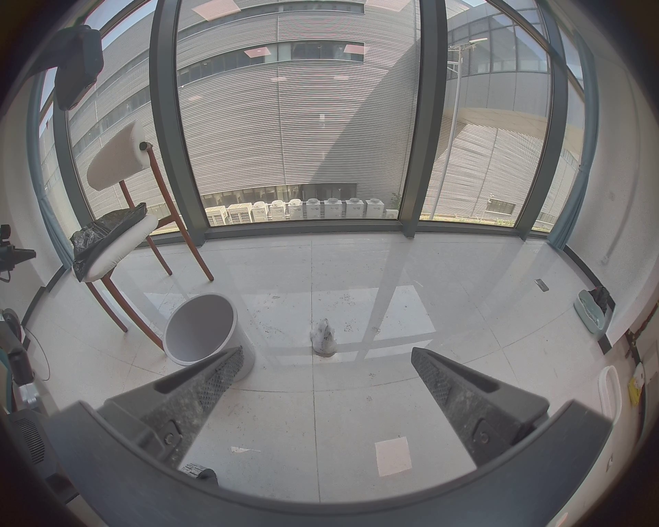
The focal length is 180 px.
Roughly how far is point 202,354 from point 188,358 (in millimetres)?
81

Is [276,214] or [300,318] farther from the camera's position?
[276,214]

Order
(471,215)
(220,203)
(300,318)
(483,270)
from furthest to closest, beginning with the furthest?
(471,215) → (220,203) → (483,270) → (300,318)

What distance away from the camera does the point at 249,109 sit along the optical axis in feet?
2.372

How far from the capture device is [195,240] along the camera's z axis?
1.022m

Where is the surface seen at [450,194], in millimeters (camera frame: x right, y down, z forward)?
(893, -522, 1118)

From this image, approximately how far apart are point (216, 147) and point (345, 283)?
3.554ft

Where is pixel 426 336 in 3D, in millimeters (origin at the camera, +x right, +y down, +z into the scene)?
(377, 280, 613)

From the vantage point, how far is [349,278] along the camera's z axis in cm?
86.3

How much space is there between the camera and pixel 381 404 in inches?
17.45

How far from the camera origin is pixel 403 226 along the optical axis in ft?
3.876

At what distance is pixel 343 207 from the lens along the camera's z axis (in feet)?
3.842

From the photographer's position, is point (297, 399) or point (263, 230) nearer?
point (297, 399)

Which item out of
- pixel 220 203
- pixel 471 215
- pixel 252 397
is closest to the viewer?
pixel 252 397

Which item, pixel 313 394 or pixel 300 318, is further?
pixel 300 318

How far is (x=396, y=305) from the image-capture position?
736mm

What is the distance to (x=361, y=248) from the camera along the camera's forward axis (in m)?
1.044

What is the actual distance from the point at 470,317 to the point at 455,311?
0.077 m

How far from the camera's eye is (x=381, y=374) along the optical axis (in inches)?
20.51

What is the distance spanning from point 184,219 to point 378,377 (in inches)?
52.11

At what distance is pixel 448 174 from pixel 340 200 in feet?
2.596

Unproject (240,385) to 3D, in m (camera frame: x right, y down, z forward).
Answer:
(-0.298, 0.398, 0.479)

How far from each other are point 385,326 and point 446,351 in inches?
10.11
